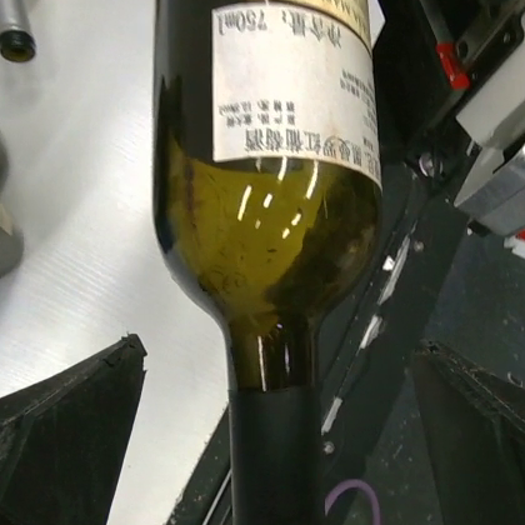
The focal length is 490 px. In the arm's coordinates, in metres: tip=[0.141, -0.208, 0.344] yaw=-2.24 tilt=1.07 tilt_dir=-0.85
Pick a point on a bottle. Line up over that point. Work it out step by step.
Bottle: at (268, 168)
Spot straight below the gripper: (279, 351)
Gap right in the picture ≈ -0.010 m
Gap up in the picture ≈ 0.047 m
Picture right, in the arm's axes = (cos(yaw), sin(yaw)) = (cos(-2.24), sin(-2.24)) = (-0.620, -0.784)
Picture up, in the arm's axes = (-sin(yaw), cos(yaw)) = (0.784, -0.620)
Move = gap right * picture right + gap up * picture up = -0.010 * (-0.620, -0.784) + 0.047 * (0.784, -0.620) = (0.043, -0.021) m
Goal = tip + move = (0.141, -0.208) + (0.043, -0.021) = (0.184, -0.229) m
Length of the move = sqrt(0.043^2 + (-0.021)^2) = 0.048 m
Lined up before moving (within 0.02 m)? 0.048 >= 0.02, so no
